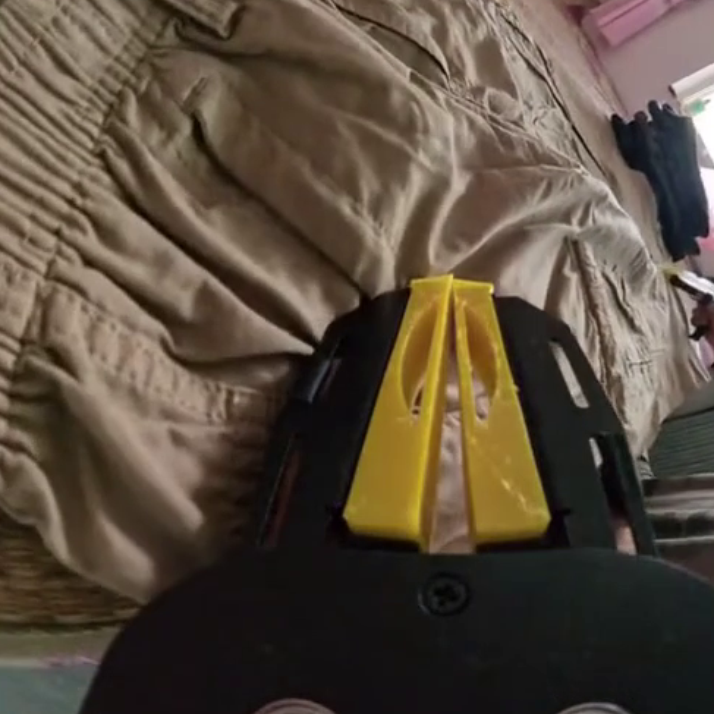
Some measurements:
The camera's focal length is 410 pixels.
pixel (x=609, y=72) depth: 228.8 cm
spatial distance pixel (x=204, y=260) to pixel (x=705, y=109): 358.8 cm
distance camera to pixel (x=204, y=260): 19.9 cm
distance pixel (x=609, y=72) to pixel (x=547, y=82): 269.6 cm
